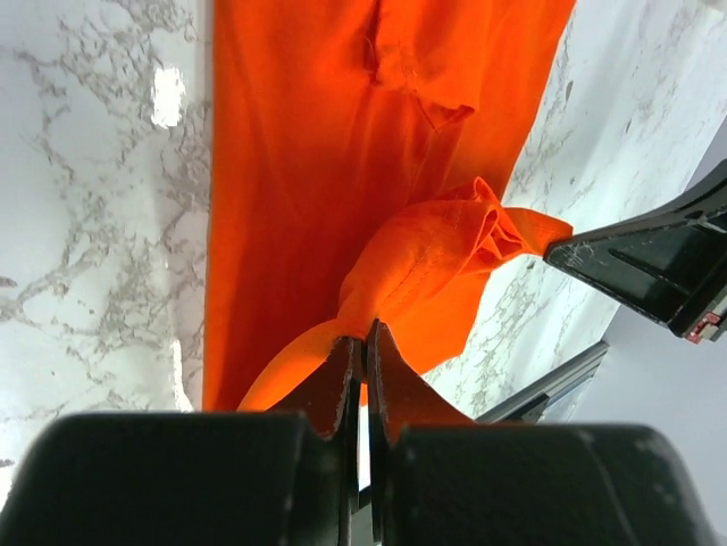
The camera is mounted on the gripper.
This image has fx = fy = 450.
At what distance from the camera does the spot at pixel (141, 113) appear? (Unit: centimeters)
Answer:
15.6
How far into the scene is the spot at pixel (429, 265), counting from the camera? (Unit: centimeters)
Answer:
17.2
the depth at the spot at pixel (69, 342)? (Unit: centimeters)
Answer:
18.2
